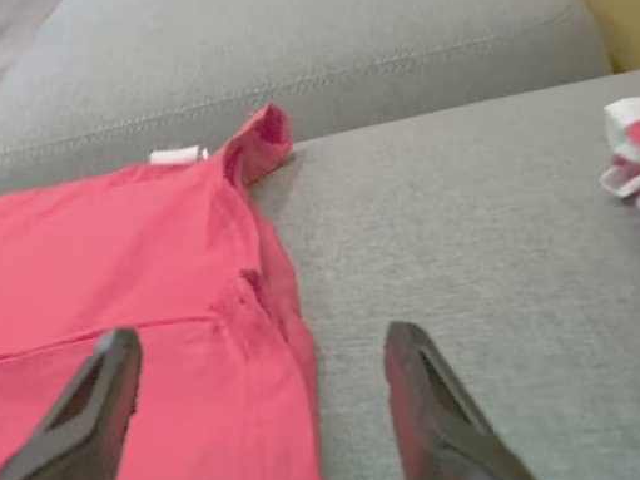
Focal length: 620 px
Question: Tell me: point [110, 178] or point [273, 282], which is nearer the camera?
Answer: Point [273, 282]

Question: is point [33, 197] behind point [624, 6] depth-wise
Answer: No

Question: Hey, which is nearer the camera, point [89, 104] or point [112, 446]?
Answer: Point [112, 446]

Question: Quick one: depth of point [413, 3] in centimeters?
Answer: 51 cm

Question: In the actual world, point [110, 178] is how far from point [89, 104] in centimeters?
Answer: 21 cm

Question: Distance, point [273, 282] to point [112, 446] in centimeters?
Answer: 12 cm

